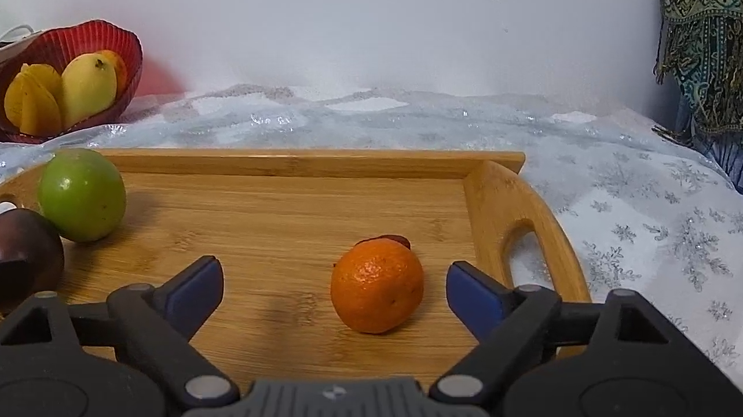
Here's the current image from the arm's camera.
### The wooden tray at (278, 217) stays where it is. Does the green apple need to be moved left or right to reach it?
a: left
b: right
b

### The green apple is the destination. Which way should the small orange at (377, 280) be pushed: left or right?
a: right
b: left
b

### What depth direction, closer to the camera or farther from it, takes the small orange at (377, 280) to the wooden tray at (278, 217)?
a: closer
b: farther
b

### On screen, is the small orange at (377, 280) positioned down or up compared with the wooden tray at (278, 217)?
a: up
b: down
b

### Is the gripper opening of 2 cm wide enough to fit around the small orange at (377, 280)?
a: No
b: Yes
a

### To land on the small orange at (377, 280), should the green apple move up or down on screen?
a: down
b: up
a

